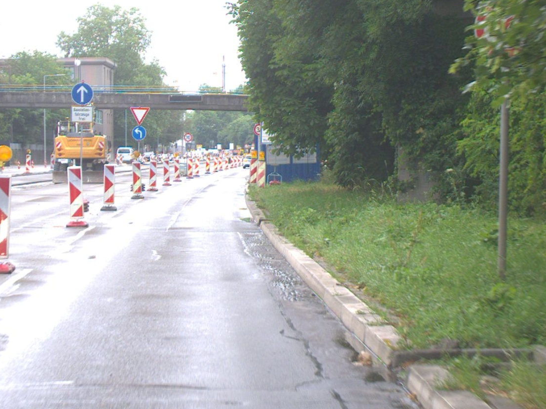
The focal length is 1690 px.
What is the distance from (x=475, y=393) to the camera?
32.4ft

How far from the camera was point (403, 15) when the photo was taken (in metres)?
31.4

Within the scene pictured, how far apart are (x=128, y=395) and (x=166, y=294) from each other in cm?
744

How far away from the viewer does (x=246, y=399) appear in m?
10.4

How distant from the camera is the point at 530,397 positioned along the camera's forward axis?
9.45 m

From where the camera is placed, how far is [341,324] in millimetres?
15240

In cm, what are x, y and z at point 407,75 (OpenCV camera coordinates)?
(265, -253, 3344)

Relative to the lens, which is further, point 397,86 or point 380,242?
point 397,86

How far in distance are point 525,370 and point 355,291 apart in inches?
278

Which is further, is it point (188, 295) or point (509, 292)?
point (188, 295)

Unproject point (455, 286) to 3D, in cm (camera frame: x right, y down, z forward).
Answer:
(170, 76, 1589)

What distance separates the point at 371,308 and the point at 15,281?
18.2 ft

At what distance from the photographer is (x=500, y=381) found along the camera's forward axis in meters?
10.4

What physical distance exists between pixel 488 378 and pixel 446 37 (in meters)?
24.1

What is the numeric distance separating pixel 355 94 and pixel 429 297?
1008 inches

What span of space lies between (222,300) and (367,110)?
2205 centimetres

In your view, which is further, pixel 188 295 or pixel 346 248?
pixel 346 248

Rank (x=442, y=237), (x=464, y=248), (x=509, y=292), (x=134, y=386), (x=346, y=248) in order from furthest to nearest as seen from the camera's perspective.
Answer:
(x=346, y=248) → (x=442, y=237) → (x=464, y=248) → (x=509, y=292) → (x=134, y=386)

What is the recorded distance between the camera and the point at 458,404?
9515 mm

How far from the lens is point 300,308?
16.7 meters

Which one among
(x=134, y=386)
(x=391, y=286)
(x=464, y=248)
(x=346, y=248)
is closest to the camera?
(x=134, y=386)

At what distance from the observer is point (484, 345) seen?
12362 millimetres

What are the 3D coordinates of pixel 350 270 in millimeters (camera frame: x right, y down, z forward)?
(908, 764, 19897)
